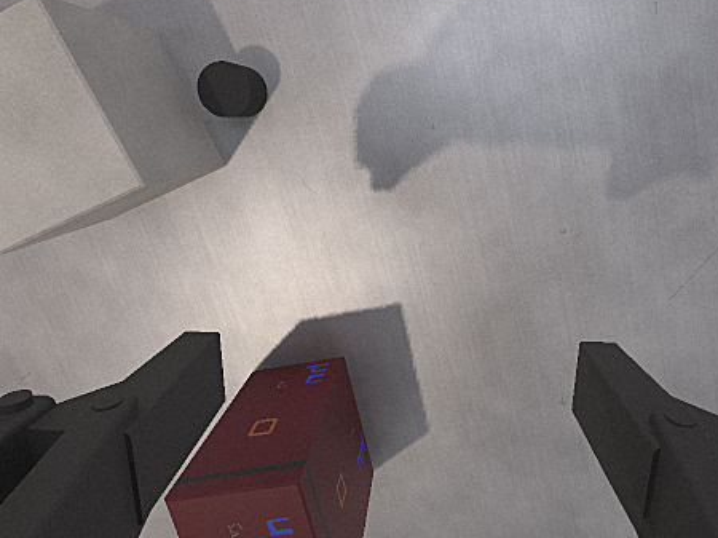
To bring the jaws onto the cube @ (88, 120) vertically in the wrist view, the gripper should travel 55 mm up.
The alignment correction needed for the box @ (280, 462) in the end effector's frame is 39 mm left and 49 mm down.
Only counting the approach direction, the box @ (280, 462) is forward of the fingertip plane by 28 mm.
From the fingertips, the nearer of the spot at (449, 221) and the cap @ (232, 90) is the spot at (449, 221).
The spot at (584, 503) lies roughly 172 mm from the fingertips.
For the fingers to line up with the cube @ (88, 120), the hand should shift 89 mm left.
